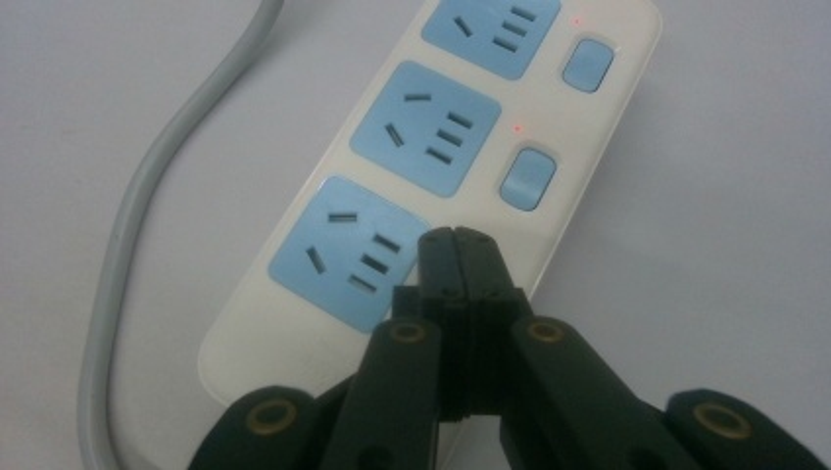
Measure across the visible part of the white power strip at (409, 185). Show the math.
True size ≈ 6.8 cm
Opposite edges: (337, 137), (542, 272)
Size in the image = √((542 - 337)² + (272 - 137)²) = 245 px
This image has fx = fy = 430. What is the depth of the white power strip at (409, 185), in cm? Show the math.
Distance = focal length × true size / size in the image = 430 × 6.8 / 245 = 11.9 cm
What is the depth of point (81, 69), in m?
0.166
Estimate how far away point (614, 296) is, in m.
0.139
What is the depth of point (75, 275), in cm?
14.6
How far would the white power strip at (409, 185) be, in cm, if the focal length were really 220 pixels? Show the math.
Distance = focal length × true size / size in the image = 220 × 6.8 / 245 = 6.1 cm
